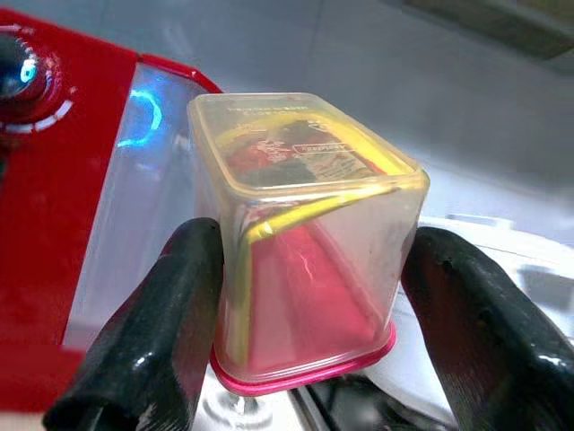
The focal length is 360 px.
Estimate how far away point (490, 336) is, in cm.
6.2
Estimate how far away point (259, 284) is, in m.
0.084
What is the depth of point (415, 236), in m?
0.092
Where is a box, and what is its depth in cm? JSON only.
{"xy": [316, 201], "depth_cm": 7.9}
